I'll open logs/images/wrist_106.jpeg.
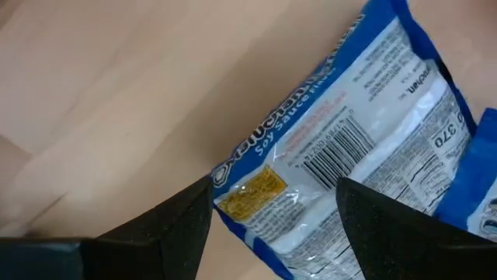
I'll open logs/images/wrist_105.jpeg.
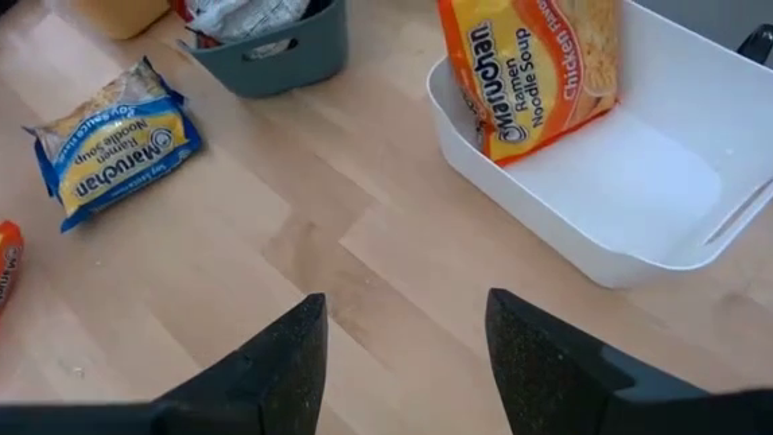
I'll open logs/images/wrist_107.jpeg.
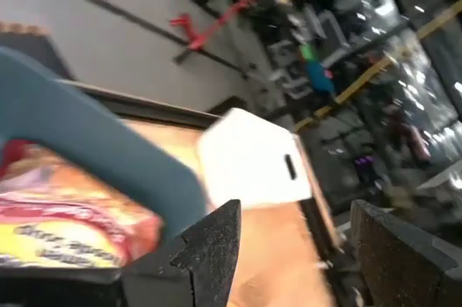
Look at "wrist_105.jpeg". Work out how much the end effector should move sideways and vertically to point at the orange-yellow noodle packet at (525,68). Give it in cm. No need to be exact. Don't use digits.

Right ten centimetres and up six centimetres.

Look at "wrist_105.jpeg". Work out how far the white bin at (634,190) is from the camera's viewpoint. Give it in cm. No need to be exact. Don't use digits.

Thirty-two centimetres.

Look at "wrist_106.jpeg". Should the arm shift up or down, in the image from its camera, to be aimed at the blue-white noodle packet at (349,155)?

Up.

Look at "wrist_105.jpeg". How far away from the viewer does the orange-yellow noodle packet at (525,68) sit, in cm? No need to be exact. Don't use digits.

Twenty-nine centimetres.

